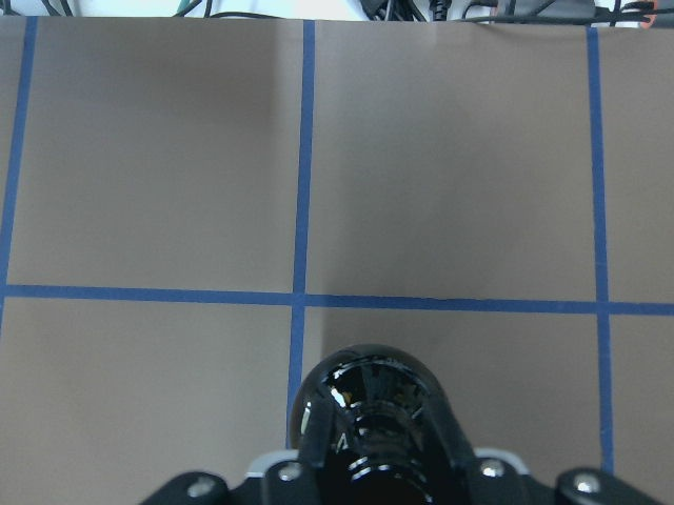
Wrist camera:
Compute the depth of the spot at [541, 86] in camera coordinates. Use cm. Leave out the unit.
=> 40.7
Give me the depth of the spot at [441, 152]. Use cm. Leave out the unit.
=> 40.0
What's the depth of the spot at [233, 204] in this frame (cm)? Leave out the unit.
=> 39.4
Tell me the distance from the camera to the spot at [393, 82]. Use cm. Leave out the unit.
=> 40.7
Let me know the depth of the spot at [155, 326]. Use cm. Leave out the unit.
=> 38.1
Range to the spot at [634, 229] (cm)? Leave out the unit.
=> 39.2
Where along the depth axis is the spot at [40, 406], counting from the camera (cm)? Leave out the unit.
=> 37.3
